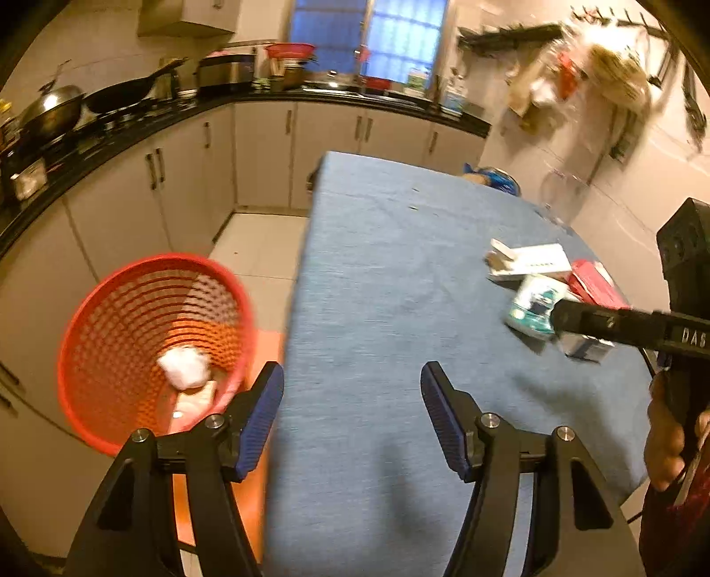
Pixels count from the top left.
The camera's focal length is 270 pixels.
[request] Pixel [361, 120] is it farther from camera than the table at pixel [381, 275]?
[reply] yes
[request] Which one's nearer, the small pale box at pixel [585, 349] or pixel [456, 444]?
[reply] Going with pixel [456, 444].
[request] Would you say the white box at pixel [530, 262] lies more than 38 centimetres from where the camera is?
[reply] no
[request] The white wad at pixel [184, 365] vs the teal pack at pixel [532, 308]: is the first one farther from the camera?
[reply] yes
